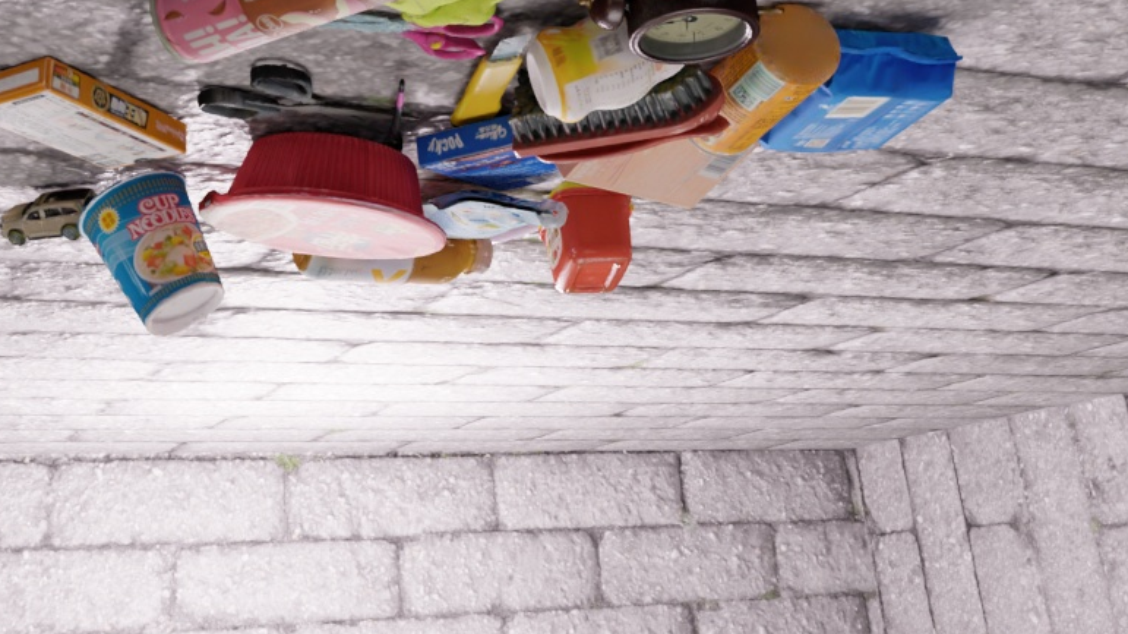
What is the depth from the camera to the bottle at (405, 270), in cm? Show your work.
Edge pixels: (300, 272), (492, 256)
Actual size across the view ≈ 17.9 cm
Size in pixels = √((492 - 300)² + (272 - 256)²) = 193 px
Focal length ≈ 1340 px
Distance from the camera = focal length · actual size / size in pixels = 1340 · 17.9 / 193 = 124.3 cm
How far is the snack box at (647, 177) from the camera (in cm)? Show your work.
Edge pixels: (564, 169), (732, 169)
Actual size across the view ≈ 13.0 cm
Size in pixels = 732 - 564 = 168 px
Distance from the camera = focal length · actual size / size in pixels = 1340 · 13.0 / 168 = 103.7 cm
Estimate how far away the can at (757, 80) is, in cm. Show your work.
Edge pixels: (819, 12), (706, 151)
Actual size across the view ≈ 12.2 cm
Size in pixels = √((819 - 706)² + (151 - 12)²) = 179 px
Distance from the camera = focal length · actual size / size in pixels = 1340 · 12.2 / 179 = 91.3 cm
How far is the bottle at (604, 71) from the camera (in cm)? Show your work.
Edge pixels: (541, 109), (683, 66)
Actual size across the view ≈ 9.5 cm
Size in pixels = √((683 - 541)² + (109 - 66)²) = 148 px
Distance from the camera = focal length · actual size / size in pixels = 1340 · 9.5 / 148 = 86.0 cm
